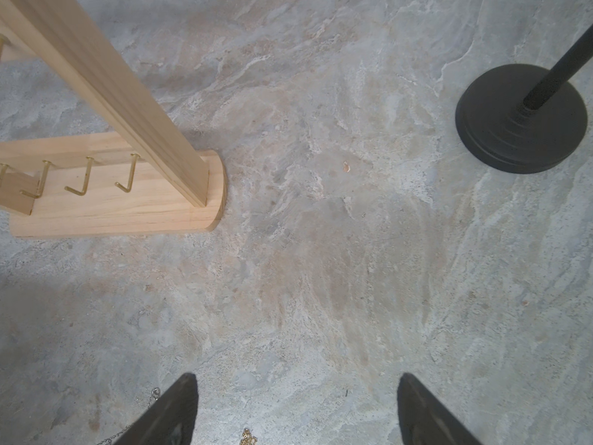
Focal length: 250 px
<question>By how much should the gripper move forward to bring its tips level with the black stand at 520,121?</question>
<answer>21.8 cm</answer>
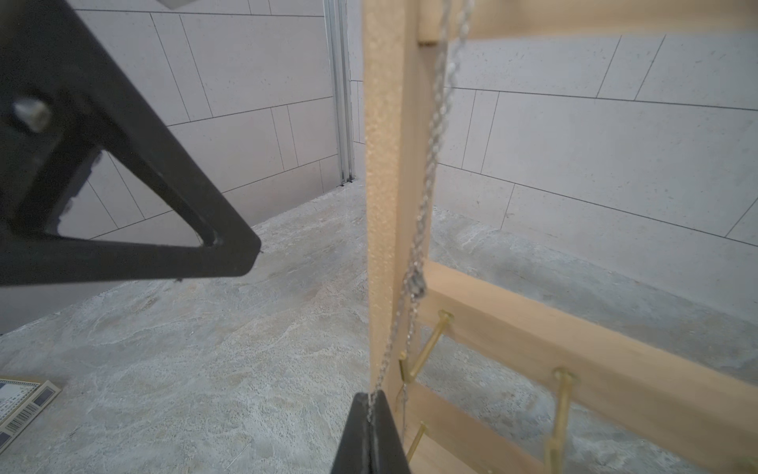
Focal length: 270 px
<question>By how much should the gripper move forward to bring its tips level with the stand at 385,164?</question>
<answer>1.9 cm</answer>
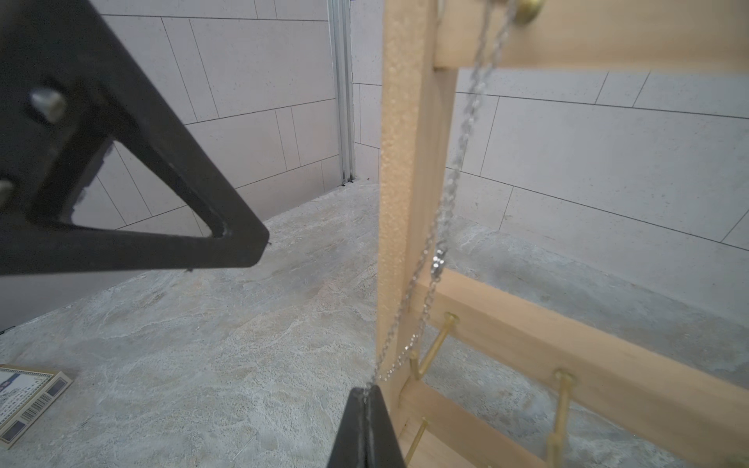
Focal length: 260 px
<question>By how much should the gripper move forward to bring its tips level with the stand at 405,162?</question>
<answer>2.0 cm</answer>
